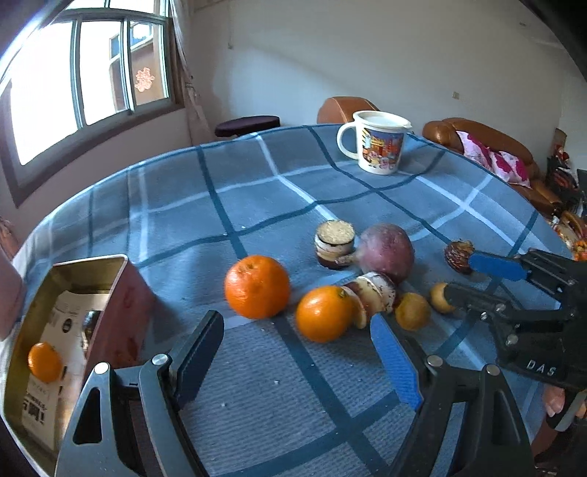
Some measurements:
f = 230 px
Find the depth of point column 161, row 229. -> 23.9 cm
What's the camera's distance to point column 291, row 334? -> 15.0 cm
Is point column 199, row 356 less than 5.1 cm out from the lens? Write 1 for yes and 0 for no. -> 0
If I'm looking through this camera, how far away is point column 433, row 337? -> 13.8 cm
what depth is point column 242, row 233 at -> 23.8 cm
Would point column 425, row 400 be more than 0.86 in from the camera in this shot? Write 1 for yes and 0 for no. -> 1
